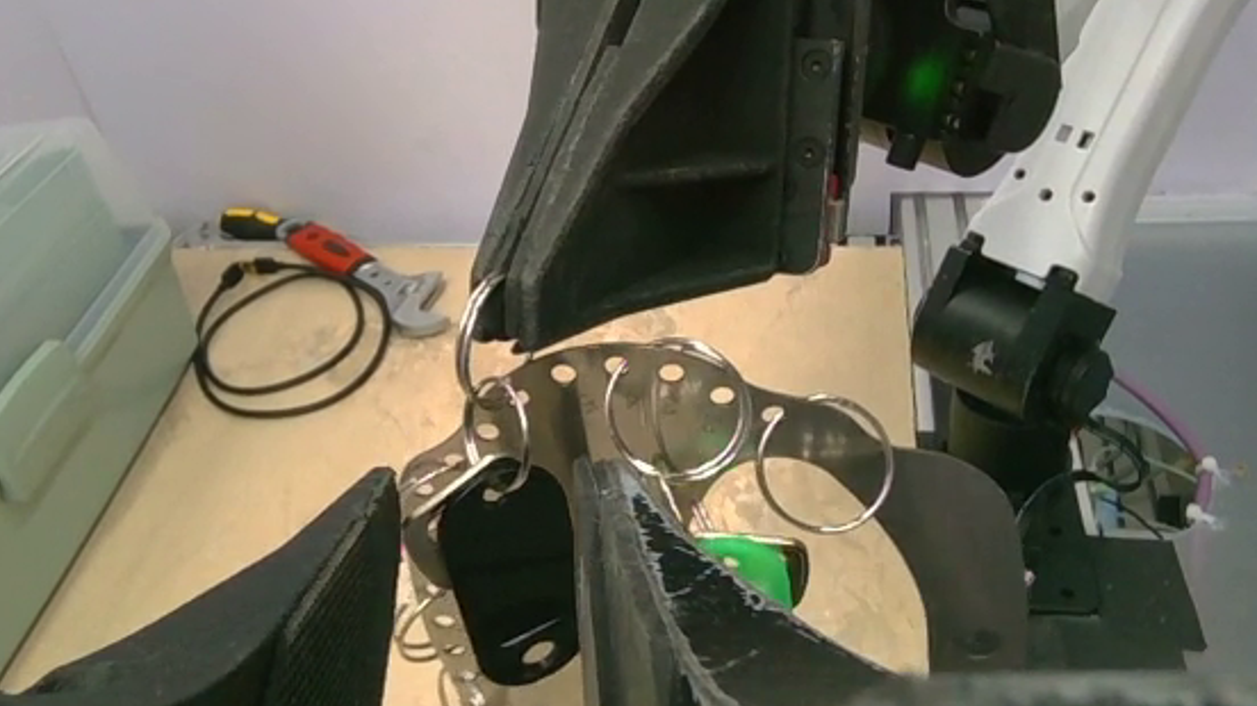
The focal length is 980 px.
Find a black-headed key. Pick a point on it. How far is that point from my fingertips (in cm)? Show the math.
Where the fingertips would meet: pixel (499, 477), depth: about 14.8 cm
Black-headed key: pixel (506, 568), depth: about 15.0 cm
Ahead = object depth - fingertip depth = 15.0 - 14.8 = 0.2 cm
Right of the fingertips: about 0.1 cm
Down from the fingertips: about 1.4 cm
Straight-line distance = sqrt(ahead^2 + right^2 + down^2) = sqrt(0.2^2 + 0.1^2 + 1.4^2) = 1.4 cm
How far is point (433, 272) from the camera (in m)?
0.811
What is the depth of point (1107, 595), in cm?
49.0
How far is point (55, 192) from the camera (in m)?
0.650
